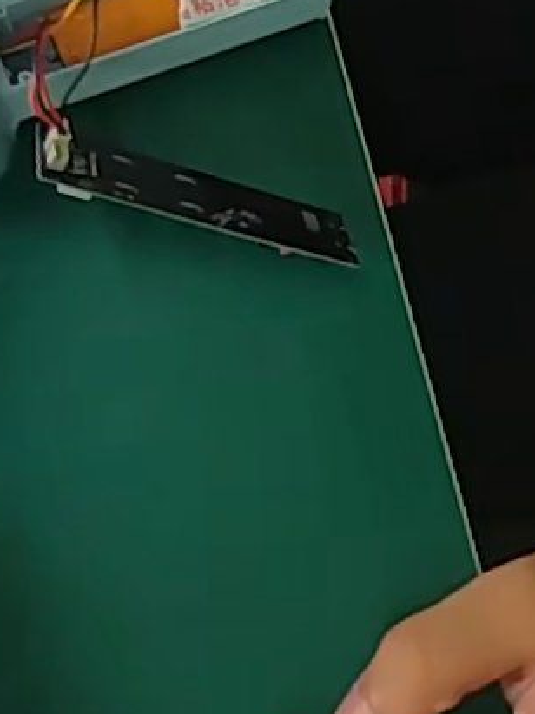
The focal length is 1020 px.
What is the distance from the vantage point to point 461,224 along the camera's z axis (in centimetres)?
49.6

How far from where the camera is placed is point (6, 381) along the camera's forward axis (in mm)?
301

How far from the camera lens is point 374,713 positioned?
0.275 metres

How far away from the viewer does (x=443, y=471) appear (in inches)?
11.62

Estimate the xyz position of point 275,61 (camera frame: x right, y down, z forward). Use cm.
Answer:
(0.2, -8.8, 29.8)

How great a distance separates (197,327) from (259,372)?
2.3cm

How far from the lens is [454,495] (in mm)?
294

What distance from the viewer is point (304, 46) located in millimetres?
298

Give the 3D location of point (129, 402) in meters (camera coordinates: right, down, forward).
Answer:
(-0.040, 0.012, 0.304)

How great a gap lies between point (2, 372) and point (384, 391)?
0.361ft

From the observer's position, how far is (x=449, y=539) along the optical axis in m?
0.293

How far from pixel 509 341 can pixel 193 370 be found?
0.215 meters

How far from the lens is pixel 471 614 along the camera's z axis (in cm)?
27.6

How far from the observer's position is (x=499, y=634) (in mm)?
271

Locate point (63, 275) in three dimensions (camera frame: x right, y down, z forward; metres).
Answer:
(-0.059, -0.024, 0.301)
